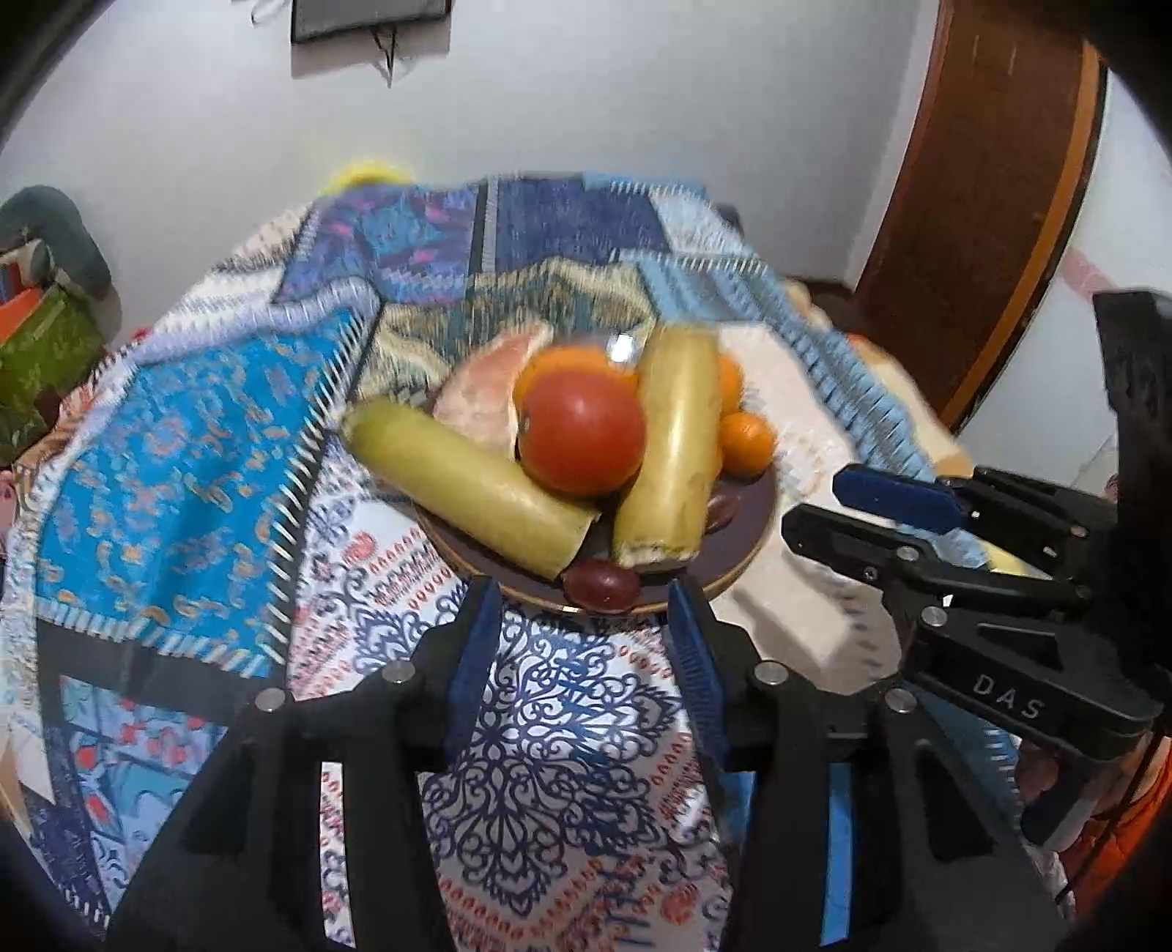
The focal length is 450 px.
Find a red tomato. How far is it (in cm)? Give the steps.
Location: (584, 428)
Edge pixels: (520, 422), (644, 445)
Span in the image = √((644 − 520)² + (445 − 422)²) = 126 px
Real span ≈ 4.6 cm
Distance = focal length × real span / span in the image = 450 × 4.6 / 126 = 16.4 cm
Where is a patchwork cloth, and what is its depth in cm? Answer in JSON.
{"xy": [205, 504], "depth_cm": 17.6}
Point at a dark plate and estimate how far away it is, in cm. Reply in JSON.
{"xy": [726, 553], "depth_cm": 19.1}
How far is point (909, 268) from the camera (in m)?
1.482
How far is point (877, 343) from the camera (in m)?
1.654
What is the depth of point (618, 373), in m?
0.206
